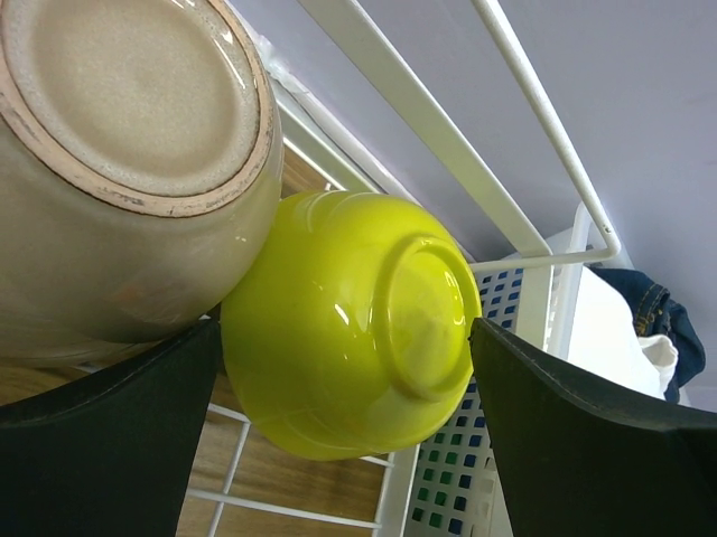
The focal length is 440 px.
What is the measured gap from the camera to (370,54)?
0.428ft

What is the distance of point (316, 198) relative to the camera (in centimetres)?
16.3

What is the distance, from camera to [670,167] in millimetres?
240

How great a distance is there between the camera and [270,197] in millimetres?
113

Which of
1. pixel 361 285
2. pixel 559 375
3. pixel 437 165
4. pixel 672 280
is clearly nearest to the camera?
pixel 559 375

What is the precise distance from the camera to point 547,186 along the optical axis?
27.9cm

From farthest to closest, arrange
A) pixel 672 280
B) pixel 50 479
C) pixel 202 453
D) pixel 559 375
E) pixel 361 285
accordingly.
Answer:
pixel 672 280 → pixel 202 453 → pixel 361 285 → pixel 559 375 → pixel 50 479

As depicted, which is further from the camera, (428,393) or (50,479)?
(428,393)

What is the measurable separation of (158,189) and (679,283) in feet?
1.236

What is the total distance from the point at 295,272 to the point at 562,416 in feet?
0.280

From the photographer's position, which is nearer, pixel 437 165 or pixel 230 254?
pixel 230 254

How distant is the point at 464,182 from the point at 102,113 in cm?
12.8

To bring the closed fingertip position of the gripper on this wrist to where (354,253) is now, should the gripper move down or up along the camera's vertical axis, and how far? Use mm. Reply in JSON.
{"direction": "up", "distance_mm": 25}

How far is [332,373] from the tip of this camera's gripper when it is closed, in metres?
0.021

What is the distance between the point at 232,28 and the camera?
0.314 feet

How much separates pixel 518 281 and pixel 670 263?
0.435ft

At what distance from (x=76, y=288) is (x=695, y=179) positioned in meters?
0.294

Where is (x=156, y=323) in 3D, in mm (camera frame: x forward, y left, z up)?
(106, 50, -13)

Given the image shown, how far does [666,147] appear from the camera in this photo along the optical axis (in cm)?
22.9

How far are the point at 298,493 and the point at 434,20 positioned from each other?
23.9 centimetres

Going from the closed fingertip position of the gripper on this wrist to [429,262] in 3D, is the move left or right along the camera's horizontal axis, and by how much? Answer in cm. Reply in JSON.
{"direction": "right", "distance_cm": 3.1}

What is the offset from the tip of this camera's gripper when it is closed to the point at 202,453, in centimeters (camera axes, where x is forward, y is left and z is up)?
(3.7, 6.2, -5.8)

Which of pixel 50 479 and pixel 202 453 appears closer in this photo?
pixel 50 479

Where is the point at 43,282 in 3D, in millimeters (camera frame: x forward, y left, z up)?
(79, 58, -2)

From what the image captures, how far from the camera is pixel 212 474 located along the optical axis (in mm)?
188

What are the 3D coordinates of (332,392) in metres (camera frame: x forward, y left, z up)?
(0.132, 0.009, -0.036)

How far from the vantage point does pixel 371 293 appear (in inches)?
5.49
